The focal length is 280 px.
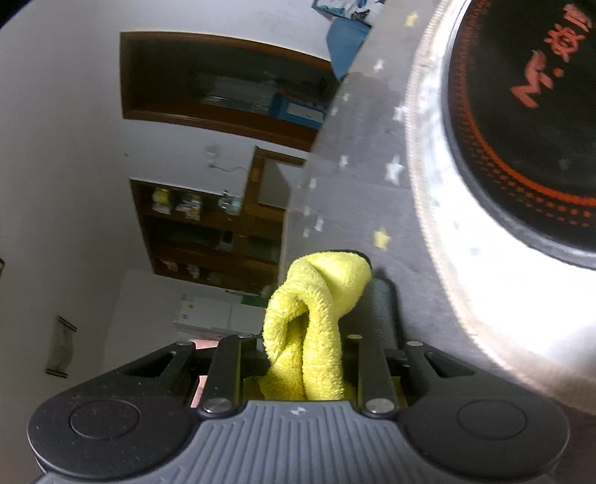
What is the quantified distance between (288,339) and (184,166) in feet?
9.466

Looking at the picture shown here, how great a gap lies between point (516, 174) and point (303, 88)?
4.103m

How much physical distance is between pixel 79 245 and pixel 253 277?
2584 millimetres

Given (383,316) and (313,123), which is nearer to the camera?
(383,316)

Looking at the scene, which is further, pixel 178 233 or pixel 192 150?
pixel 178 233

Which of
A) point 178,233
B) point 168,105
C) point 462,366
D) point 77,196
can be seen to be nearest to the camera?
point 462,366

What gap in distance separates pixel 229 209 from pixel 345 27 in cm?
202.1

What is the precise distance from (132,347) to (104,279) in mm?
1132

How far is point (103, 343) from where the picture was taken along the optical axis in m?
3.380

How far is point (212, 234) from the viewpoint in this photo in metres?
4.005

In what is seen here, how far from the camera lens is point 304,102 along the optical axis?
319.6cm

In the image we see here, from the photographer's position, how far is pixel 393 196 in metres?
0.206

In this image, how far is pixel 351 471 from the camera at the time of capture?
0.037 metres

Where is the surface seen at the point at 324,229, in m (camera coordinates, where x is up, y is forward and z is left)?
(0.037, 0.354, -0.034)

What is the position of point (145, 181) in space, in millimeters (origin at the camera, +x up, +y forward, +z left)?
(873, 2693, 1718)

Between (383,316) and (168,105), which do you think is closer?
(383,316)

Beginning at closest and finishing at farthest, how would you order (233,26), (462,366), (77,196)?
1. (462,366)
2. (233,26)
3. (77,196)

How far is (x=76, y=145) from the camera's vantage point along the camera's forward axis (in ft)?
6.643

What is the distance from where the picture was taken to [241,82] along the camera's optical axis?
3315mm

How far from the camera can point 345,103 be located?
0.363m

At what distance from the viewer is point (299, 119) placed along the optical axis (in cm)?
292.0

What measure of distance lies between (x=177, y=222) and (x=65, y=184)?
5.901 ft

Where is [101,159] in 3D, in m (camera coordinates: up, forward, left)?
(1.101, 2.362, 2.180)
